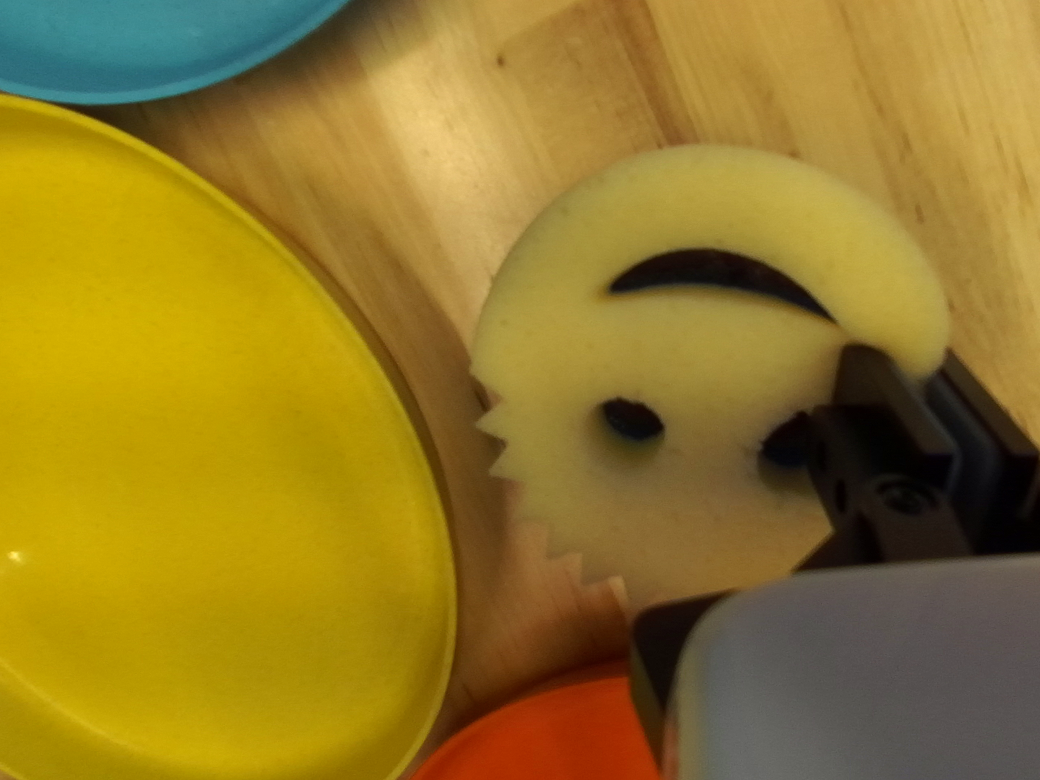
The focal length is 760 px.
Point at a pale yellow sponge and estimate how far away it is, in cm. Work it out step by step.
Pixel: (675, 361)
Endpoints: (563, 550), (817, 169)
Apparent span = √((817 - 563)² + (550 - 169)²) = 458 px
Actual span ≈ 9.7 cm
Depth = focal length · actual span / apparent span = 760 · 9.7 / 458 = 16.1 cm
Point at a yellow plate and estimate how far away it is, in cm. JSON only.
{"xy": [175, 610], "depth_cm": 26.8}
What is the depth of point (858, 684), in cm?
6.7
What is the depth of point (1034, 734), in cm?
6.2
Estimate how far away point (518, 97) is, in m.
0.186
